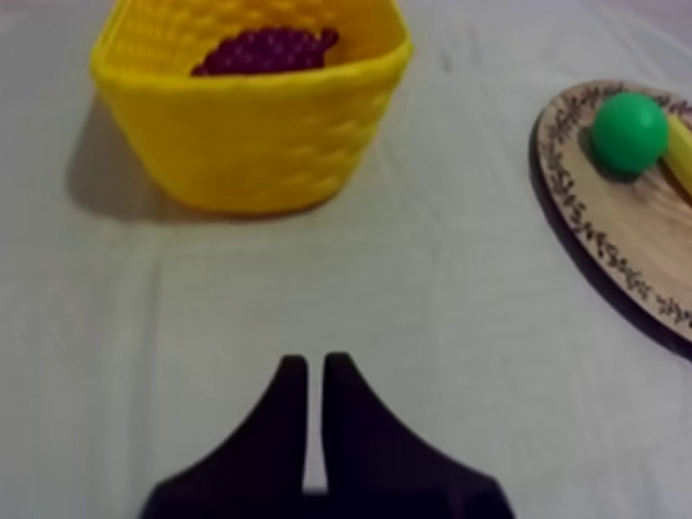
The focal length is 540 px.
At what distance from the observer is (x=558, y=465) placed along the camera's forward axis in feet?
0.864

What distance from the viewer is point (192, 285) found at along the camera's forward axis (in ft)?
1.043

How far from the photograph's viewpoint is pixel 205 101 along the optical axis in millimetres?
259

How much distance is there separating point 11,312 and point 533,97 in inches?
18.55

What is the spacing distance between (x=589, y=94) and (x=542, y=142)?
0.385 ft

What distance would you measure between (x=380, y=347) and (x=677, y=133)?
1.121 ft

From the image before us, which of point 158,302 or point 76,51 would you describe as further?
point 76,51

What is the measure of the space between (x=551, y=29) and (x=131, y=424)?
0.600 m

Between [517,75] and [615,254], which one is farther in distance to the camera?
[517,75]

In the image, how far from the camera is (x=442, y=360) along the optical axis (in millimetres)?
299

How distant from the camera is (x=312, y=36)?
0.398 m

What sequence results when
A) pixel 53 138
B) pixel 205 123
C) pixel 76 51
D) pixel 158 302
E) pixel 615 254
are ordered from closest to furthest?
pixel 205 123 → pixel 158 302 → pixel 615 254 → pixel 53 138 → pixel 76 51

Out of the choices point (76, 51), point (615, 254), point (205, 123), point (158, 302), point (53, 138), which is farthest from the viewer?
point (76, 51)

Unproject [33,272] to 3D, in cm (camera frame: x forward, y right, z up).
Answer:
(31.3, -20.7, -0.9)

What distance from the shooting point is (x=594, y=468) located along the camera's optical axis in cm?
26.2

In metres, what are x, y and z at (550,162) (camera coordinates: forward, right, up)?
(0.399, 0.163, 0.077)

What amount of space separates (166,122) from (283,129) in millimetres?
65

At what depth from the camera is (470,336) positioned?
1.019ft

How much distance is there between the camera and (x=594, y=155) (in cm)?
41.9

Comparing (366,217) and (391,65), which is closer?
(391,65)

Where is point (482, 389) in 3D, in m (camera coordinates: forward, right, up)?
(0.290, 0.078, -0.073)

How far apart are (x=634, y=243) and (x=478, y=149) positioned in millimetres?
145

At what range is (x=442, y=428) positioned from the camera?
275 millimetres
